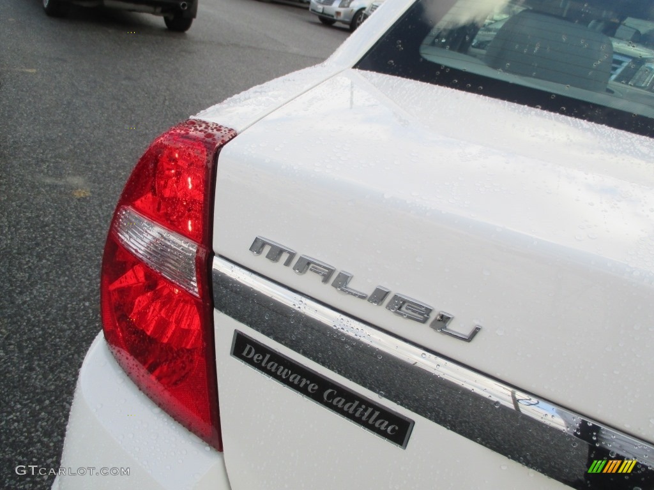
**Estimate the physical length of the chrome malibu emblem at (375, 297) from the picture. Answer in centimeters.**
19.1 centimeters.

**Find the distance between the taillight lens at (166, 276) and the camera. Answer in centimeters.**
81.0 centimeters.

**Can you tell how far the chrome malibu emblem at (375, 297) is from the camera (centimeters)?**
71.7 centimeters.

